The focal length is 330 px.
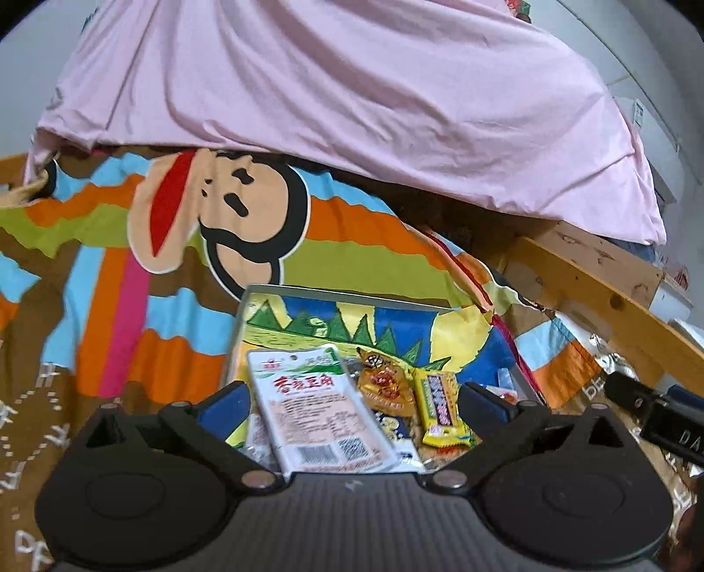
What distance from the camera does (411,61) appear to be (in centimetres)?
48.7

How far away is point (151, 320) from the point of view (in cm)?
29.7

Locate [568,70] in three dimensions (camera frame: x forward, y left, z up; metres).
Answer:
(0.452, -0.467, 0.512)

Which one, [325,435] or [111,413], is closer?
[111,413]

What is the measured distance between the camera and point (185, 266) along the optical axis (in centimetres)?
34.9

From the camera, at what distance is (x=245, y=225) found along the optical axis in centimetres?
44.0

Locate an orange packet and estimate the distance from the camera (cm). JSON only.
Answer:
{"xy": [385, 387], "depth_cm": 32.3}

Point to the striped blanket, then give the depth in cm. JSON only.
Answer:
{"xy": [131, 286], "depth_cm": 31.5}

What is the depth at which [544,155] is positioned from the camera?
0.534 metres

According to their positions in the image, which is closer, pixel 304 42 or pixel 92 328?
pixel 92 328

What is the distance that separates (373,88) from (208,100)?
0.318 metres

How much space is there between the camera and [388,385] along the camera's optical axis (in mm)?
329

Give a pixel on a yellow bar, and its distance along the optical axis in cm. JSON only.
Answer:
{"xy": [440, 406], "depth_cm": 30.4}

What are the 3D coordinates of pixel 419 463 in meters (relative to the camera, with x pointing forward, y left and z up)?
(0.248, -0.055, -0.133)

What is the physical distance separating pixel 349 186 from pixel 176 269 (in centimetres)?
35.0

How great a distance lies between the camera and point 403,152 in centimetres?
54.7

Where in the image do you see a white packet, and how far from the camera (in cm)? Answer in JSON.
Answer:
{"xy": [317, 409], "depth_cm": 26.9}

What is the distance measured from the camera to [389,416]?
294 millimetres

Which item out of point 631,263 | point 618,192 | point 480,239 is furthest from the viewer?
point 480,239

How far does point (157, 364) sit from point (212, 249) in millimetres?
186

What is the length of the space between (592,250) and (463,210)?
0.396m
